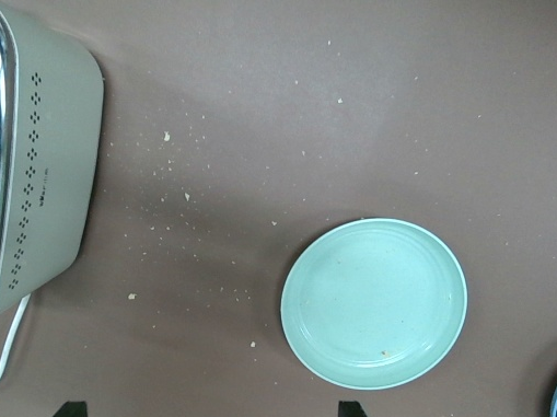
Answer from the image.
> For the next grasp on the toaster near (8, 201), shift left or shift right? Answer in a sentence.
With respect to the fingers, the toaster near (8, 201) is located on the left.
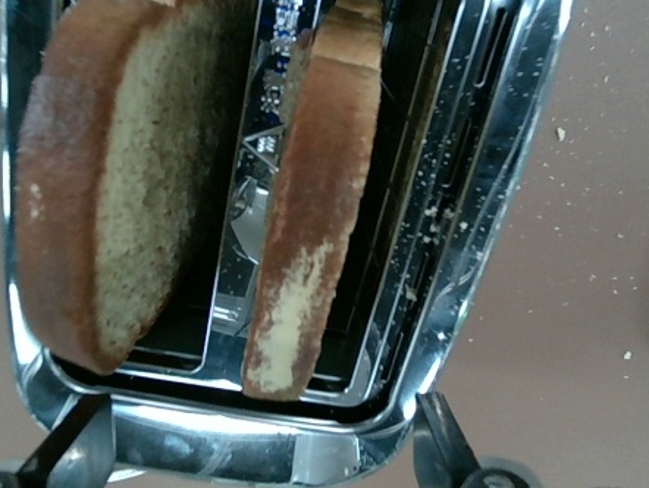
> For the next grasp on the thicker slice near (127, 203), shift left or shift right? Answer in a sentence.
With respect to the fingers, the thicker slice near (127, 203) is located on the left.
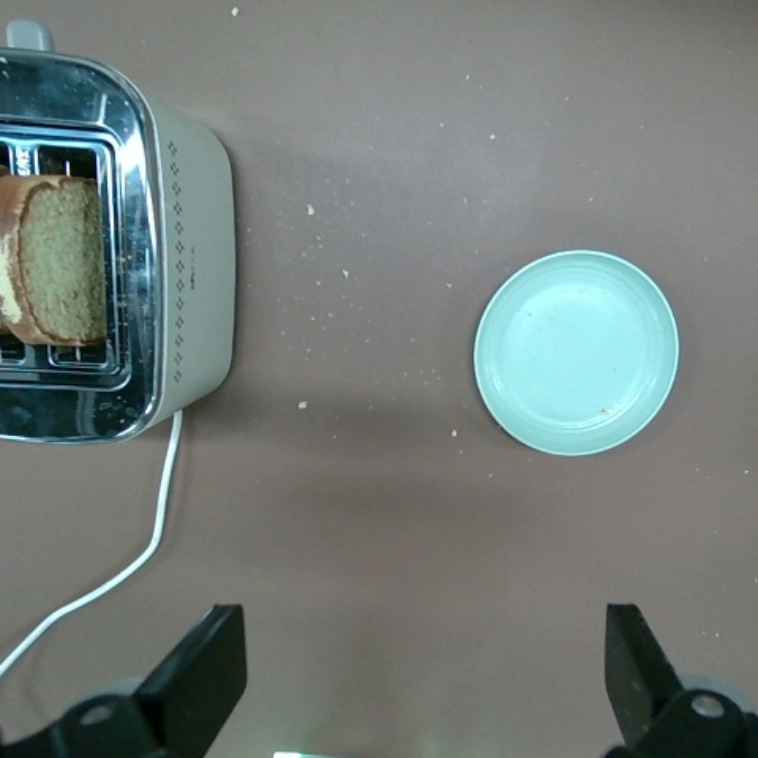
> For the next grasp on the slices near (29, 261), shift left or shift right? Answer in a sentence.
With respect to the fingers, the slices near (29, 261) is located on the left.
